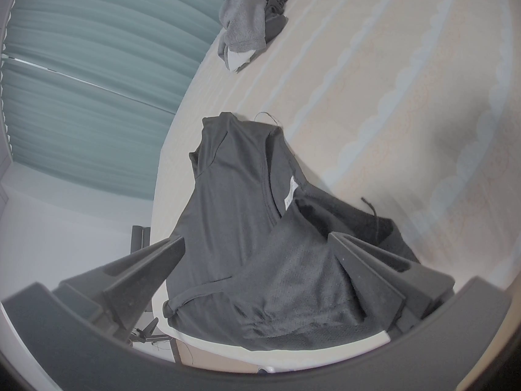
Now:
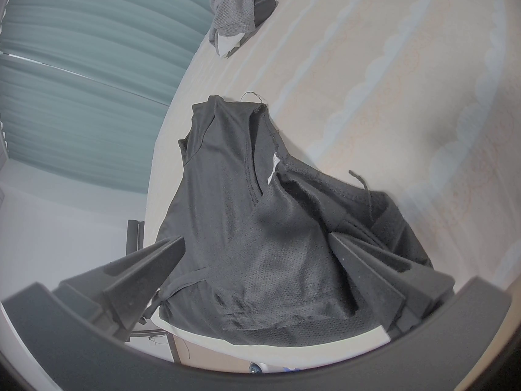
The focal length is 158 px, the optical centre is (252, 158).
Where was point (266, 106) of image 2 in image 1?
[281, 129]
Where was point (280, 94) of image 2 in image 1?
[295, 118]
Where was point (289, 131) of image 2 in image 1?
[304, 156]
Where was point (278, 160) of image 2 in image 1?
[296, 185]
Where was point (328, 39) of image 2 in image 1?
[341, 65]
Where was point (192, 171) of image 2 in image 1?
[204, 185]
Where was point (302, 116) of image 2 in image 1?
[317, 142]
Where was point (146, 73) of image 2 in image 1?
[152, 81]
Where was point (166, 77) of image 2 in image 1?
[171, 85]
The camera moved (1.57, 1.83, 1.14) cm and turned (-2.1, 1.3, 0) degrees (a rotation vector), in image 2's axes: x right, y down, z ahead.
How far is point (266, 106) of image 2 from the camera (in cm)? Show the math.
In image 1: (281, 129)
Lens distortion: small
With the camera's turn undone = (281, 129) rotated by (2.1, -1.3, 0) degrees = (278, 123)
Parallax in y = 123 - 106 = 17 px
Pixels from centre = 123 - 158 = -35 px
Depth = (focal length × move down - pixels from centre × move ahead) / parallax = (158 × 1.83 - (-35) × 1.14) / 17 = (289.14 - (-39.9)) / 17 = 329.04 / 17 = 19.4 cm
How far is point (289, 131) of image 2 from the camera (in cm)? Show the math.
In image 1: (304, 156)
Lens distortion: small
With the camera's turn undone = (304, 156) rotated by (2.1, -1.3, 0) degrees = (300, 150)
Parallax in y = 150 - 131 = 19 px
Pixels from centre = 150 - 158 = -8 px
Depth = (focal length × move down - pixels from centre × move ahead) / parallax = (158 × 1.83 - (-8) × 1.14) / 19 = (289.14 - (-9.12)) / 19 = 298.26 / 19 = 15.7 cm
